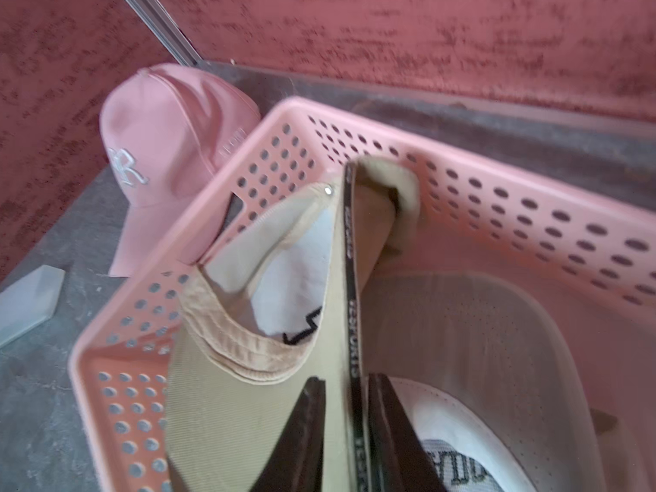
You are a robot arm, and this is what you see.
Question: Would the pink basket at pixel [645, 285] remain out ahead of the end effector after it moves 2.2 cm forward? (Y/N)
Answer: Y.

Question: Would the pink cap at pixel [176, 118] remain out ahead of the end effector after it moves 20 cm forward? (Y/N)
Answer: Y.

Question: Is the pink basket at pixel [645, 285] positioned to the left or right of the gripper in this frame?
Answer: The answer is right.

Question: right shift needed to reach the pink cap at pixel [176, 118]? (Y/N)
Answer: N.

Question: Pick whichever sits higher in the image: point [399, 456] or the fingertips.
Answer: In the image, the fingertips appear higher than point [399, 456].

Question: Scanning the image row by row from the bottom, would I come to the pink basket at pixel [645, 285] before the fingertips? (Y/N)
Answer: N.

